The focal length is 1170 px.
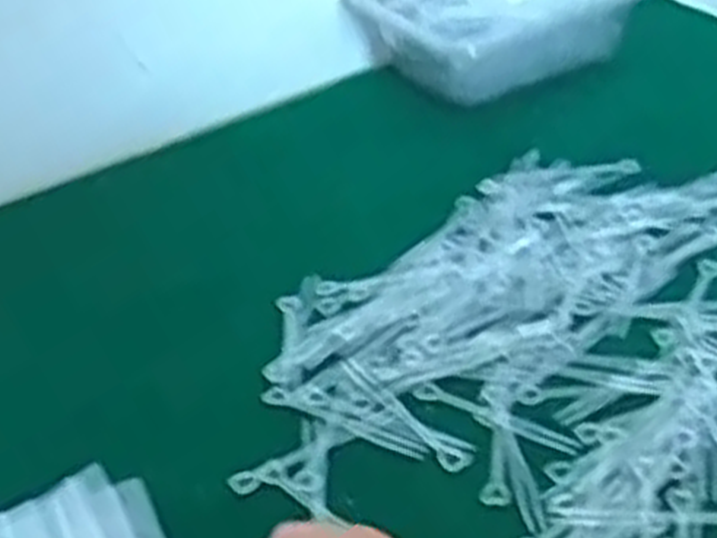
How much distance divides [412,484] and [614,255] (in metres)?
0.186

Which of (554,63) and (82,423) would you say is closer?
(554,63)

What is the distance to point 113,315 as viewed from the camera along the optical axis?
98.2cm

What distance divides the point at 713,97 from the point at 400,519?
0.460 m

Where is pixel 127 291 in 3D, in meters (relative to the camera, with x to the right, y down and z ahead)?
(-0.190, 0.019, 0.987)

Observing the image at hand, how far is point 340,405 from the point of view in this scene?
53.5 centimetres

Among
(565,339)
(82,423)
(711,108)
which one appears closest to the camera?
(565,339)

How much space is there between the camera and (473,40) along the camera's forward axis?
71.0 cm

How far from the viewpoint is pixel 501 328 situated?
1.860ft

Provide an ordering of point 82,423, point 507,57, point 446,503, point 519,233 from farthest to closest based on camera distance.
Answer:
point 82,423 > point 507,57 > point 519,233 > point 446,503

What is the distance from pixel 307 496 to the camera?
0.493 meters

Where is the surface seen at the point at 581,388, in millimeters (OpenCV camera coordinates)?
(103, 55, 536)

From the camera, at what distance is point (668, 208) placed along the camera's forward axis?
63.6 cm

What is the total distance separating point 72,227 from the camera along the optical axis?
98.1cm

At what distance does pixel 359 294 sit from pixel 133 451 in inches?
17.47

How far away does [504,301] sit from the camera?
581 mm

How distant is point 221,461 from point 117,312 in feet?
0.494

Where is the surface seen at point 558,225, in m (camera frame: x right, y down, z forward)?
(0.109, -0.023, 0.632)

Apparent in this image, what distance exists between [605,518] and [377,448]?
0.348 feet

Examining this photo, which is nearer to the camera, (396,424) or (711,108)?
(396,424)

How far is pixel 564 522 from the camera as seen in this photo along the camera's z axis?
0.465 metres

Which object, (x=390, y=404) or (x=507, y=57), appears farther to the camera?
(x=507, y=57)

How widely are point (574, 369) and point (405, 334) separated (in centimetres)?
8.4
